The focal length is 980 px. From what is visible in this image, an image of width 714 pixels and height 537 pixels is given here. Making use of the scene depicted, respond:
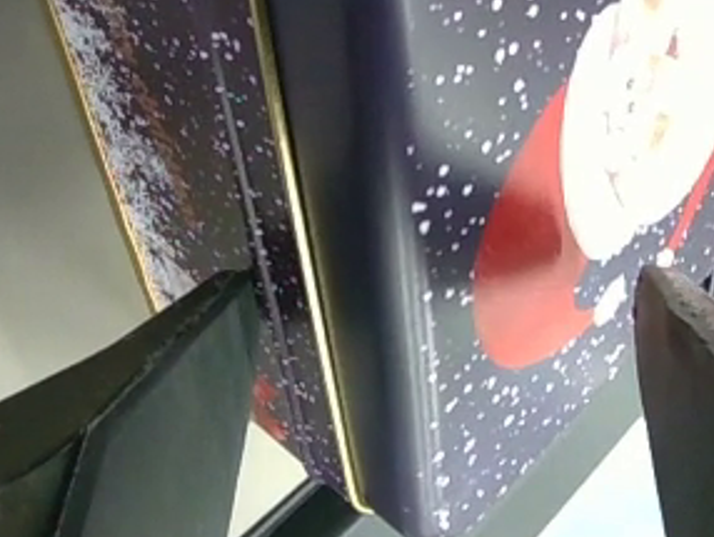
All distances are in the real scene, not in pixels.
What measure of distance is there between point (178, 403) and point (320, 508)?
0.636 ft

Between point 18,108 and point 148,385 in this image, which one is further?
point 18,108

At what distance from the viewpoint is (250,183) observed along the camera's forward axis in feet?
0.43

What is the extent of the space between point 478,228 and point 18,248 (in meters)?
0.08

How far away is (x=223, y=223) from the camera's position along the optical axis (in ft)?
0.47

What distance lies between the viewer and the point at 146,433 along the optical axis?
100mm

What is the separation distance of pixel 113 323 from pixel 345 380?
0.06m

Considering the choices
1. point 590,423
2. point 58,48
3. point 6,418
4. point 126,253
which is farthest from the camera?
point 590,423

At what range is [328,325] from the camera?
0.454ft

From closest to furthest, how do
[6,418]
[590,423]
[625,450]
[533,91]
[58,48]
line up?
[6,418] → [533,91] → [58,48] → [590,423] → [625,450]

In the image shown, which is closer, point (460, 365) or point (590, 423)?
point (460, 365)

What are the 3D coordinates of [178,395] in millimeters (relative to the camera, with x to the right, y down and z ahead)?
(-20, 14, 112)

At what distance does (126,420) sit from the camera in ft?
0.31

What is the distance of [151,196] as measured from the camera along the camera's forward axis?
0.521ft

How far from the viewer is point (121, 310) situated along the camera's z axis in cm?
18.7

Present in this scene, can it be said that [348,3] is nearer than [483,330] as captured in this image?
Yes

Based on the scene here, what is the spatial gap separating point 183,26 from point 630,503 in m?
0.45

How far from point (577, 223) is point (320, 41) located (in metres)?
0.06

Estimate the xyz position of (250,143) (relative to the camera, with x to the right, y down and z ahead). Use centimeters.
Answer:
(-1.4, -1.6, 12.4)

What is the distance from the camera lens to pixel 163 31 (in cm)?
12.3

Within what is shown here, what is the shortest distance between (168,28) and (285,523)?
0.651 ft

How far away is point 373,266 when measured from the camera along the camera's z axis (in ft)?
0.40

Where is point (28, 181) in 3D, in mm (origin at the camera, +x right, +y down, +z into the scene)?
(-52, -14, 158)
